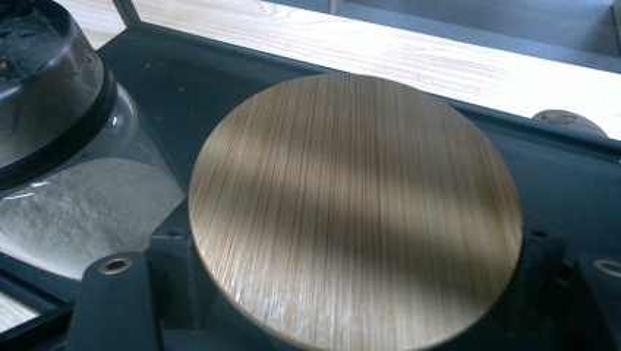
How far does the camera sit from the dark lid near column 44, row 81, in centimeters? about 6.5 cm
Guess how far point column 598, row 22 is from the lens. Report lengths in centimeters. about 138.0 cm
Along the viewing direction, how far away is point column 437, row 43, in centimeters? about 26.2 cm
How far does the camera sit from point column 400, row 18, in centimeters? about 141.7 cm
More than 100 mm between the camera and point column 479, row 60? yes
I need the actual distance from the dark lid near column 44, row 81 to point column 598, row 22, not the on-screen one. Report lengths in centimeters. about 196.1 cm
